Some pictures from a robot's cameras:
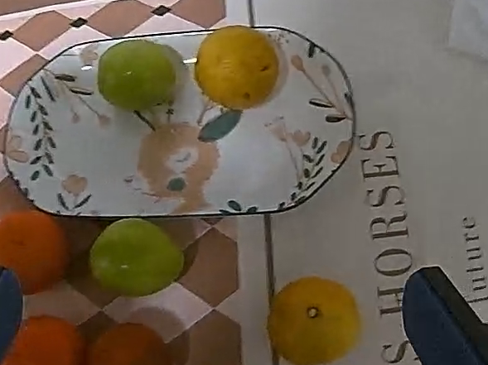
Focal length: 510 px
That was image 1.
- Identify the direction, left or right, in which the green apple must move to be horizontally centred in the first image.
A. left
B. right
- B
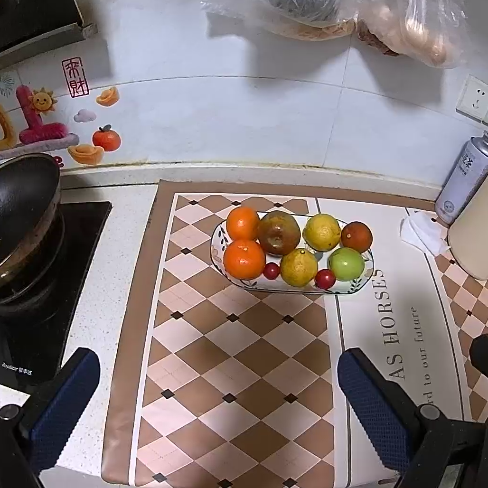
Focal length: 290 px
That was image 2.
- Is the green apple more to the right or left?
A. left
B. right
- B
